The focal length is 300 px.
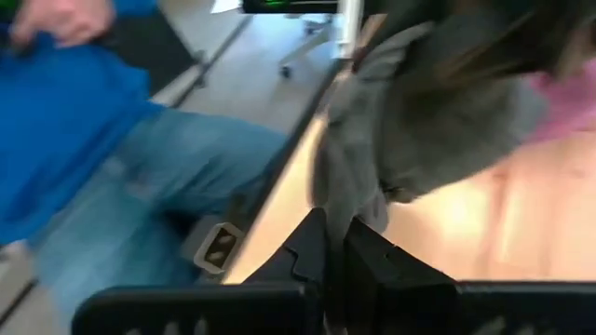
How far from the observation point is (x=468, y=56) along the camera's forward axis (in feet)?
0.35

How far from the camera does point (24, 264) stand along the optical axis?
1682 mm

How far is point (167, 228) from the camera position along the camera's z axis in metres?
0.58

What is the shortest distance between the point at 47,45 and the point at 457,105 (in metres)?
0.65

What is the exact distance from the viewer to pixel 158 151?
1.898 ft

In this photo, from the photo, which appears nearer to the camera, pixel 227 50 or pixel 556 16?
pixel 556 16

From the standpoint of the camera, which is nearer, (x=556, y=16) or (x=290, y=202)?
(x=556, y=16)

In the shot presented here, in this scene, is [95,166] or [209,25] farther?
[209,25]

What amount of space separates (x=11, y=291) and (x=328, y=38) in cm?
225.7

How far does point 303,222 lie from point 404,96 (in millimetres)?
69

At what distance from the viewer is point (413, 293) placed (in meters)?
0.05

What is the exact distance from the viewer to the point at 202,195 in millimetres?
566

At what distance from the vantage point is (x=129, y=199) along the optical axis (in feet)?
1.76

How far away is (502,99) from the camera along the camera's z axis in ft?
0.41

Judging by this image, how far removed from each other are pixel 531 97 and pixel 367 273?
0.12 metres

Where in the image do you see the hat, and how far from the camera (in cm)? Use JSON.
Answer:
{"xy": [437, 102], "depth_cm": 12.6}

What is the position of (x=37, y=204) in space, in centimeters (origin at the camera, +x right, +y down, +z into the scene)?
(-45.9, 6.4, 51.9)

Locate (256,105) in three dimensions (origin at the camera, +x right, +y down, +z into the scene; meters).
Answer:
(-0.276, -0.373, 1.822)
